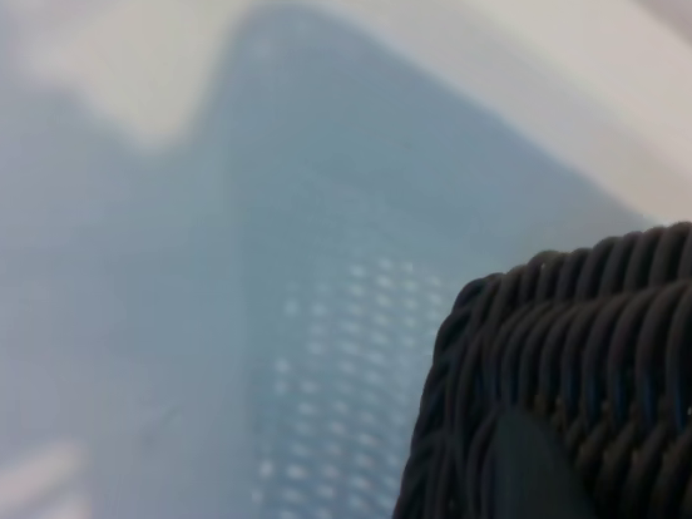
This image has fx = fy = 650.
Of the spot at [404, 253] and the spot at [593, 40], the one nearer the lens is the spot at [404, 253].
Of the spot at [92, 461] and the spot at [108, 35], the one nearer the lens is the spot at [92, 461].
Of the spot at [295, 449] and the spot at [20, 445], the one nearer the lens is the spot at [20, 445].
The range from the camera to the spot at [656, 128] is 0.27 m.
Taking depth into account, the spot at [404, 253] and the spot at [295, 449] are 0.07 m apart.
